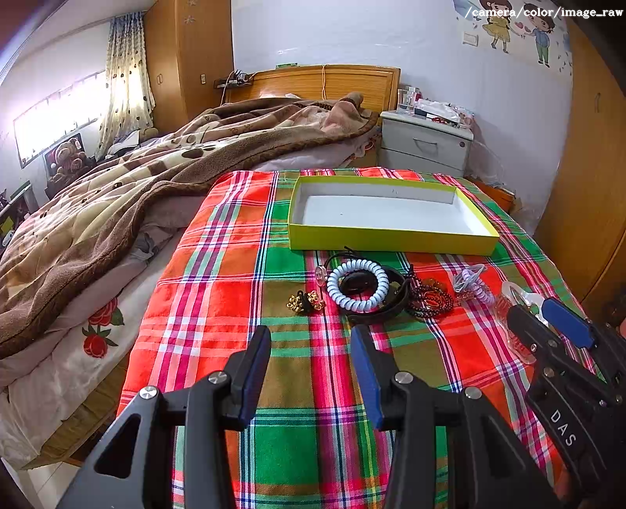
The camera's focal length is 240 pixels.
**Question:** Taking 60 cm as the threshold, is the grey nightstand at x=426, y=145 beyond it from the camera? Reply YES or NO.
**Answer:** YES.

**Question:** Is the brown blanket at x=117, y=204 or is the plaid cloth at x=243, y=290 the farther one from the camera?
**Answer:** I think the brown blanket.

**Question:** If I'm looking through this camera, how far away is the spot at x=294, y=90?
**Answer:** It's about 131.5 cm away.

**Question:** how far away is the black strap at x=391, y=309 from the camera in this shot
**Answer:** About 19.0 cm.

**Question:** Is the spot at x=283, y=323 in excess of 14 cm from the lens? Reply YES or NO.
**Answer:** YES.

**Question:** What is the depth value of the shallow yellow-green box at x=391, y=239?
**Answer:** I'd say 25.6 cm.

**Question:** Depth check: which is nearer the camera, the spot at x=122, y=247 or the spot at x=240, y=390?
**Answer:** The closer one is the spot at x=240, y=390.

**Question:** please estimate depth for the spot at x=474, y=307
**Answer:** Depth: 20.9 cm.

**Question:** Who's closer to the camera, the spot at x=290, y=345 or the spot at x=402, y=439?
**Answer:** The spot at x=402, y=439 is the nearer one.

